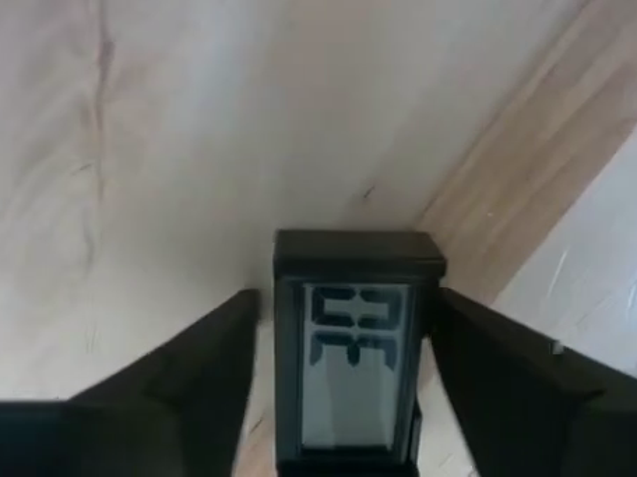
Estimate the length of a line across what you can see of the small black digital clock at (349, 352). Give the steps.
True span ≈ 2.9 cm
Edge pixels: (275, 352), (418, 352)
Span in pixels = 418 - 275 = 143 px
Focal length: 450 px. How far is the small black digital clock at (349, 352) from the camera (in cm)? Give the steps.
Depth = focal length · true span / span in pixels = 450 · 2.9 / 143 = 9.1 cm
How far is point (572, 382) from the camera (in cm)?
6.2
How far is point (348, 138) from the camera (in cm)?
9.6
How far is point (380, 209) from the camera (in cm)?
10.1
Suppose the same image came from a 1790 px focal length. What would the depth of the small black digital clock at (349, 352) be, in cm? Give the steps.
Depth = focal length · true span / span in pixels = 1790 · 2.9 / 143 = 36.3 cm
